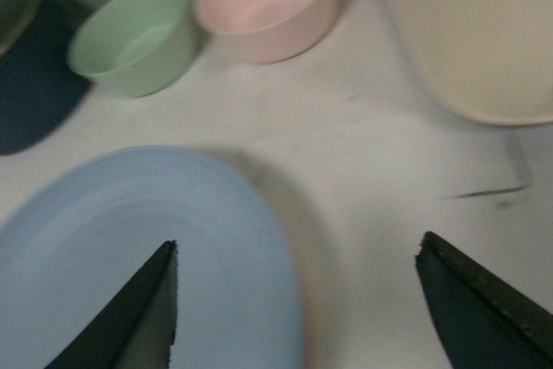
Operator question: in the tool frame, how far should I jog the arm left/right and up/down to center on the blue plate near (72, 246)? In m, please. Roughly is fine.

left 0.13 m / down 0.13 m

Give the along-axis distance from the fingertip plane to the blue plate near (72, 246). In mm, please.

142 mm

